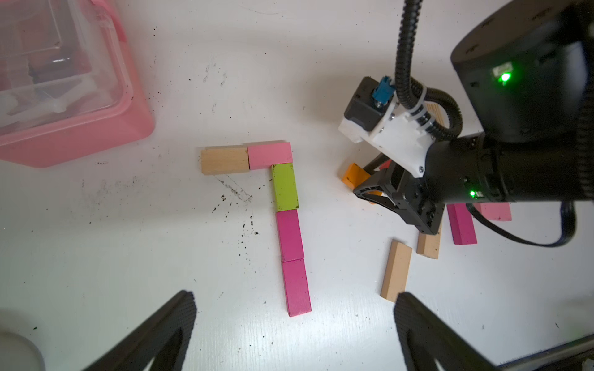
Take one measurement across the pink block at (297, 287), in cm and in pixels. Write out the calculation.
Actual size ~ 2.8 cm
Edge pixels: (285, 289), (307, 286)
Size in the image = sqrt((307 - 285)**2 + (289 - 286)**2) = 22 px
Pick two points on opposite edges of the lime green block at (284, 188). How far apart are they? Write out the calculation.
Actual size ~ 5.9 cm
Edge pixels: (281, 164), (288, 209)
Size in the image = sqrt((288 - 281)**2 + (209 - 164)**2) = 46 px
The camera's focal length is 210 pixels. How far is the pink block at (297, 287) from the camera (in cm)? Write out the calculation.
Distance = focal length * actual size / size in the image = 210 * 2.8 / 22 = 26.7 cm
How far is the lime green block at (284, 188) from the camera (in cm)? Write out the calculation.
Distance = focal length * actual size / size in the image = 210 * 5.9 / 46 = 26.9 cm
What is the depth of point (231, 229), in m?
0.27
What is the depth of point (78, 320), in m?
0.22
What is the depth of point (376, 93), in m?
0.18
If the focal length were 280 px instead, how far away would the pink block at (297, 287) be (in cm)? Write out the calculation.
Distance = focal length * actual size / size in the image = 280 * 2.8 / 22 = 35.6 cm
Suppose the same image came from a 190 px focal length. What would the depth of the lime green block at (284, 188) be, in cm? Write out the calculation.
Distance = focal length * actual size / size in the image = 190 * 5.9 / 46 = 24.4 cm
